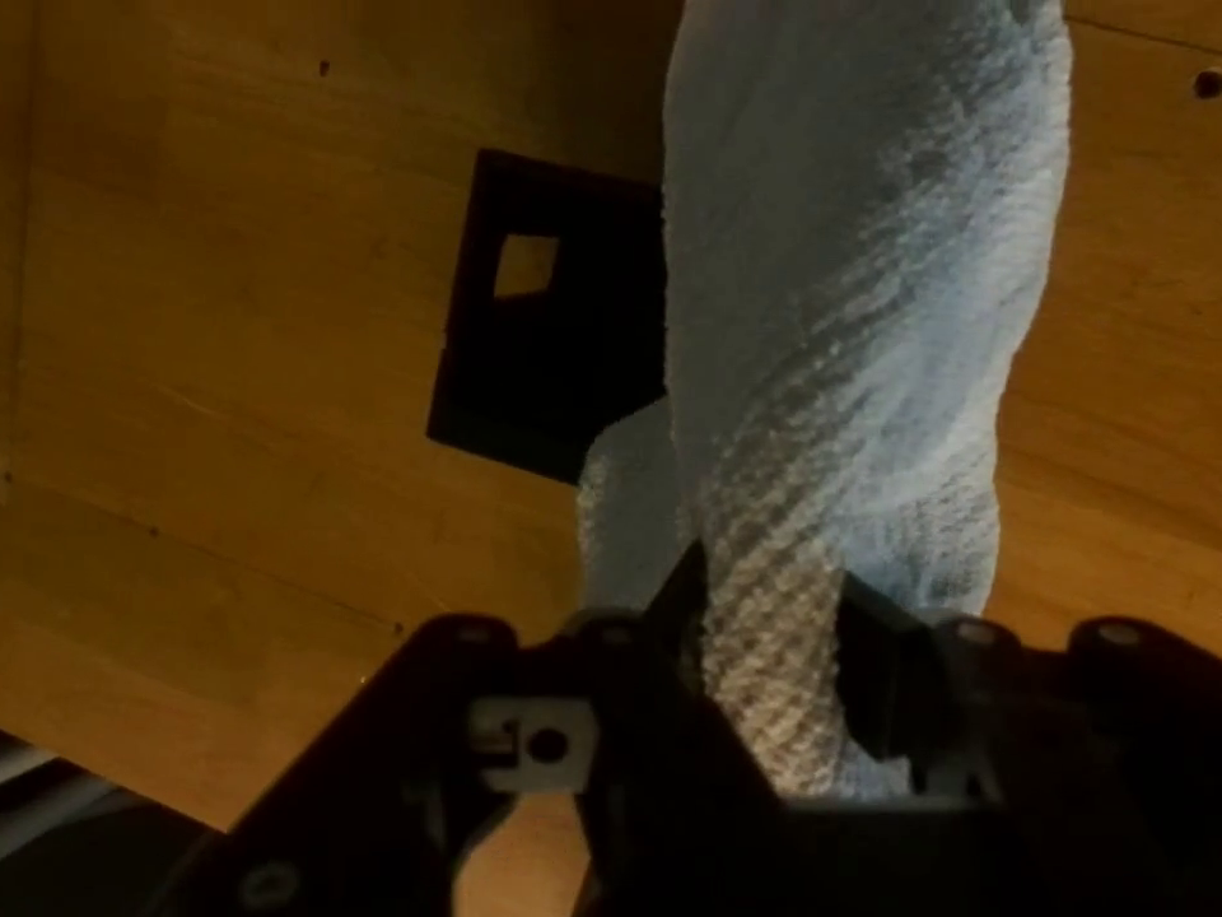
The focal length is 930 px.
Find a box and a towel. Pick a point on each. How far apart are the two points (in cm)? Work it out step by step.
Box: pixel (489, 440), depth ≈ 40.2 cm
Towel: pixel (852, 293), depth ≈ 14.6 cm
Gap in the image plane ≈ 8.2 cm
Depth gap = 40.2 - 14.6 = 25.6 cm
Straight-line distance = √(gap in the image plane² + depth gap²) = √(8.2² + 25.6²) = 26.9 cm
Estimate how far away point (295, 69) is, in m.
0.388
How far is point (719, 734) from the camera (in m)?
0.097
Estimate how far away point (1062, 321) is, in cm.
33.1
